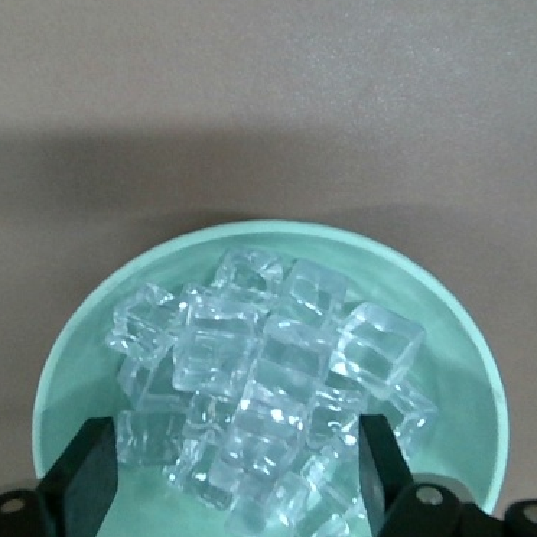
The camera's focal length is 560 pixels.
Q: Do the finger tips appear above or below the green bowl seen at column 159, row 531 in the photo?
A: above
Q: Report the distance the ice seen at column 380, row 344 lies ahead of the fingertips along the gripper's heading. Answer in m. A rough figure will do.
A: 0.03 m
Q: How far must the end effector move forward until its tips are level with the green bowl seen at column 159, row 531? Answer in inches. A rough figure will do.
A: 1 in
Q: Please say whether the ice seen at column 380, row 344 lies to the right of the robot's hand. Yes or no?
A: yes
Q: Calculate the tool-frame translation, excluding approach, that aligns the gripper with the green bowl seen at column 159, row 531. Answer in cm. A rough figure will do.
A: 3 cm to the left and 5 cm down
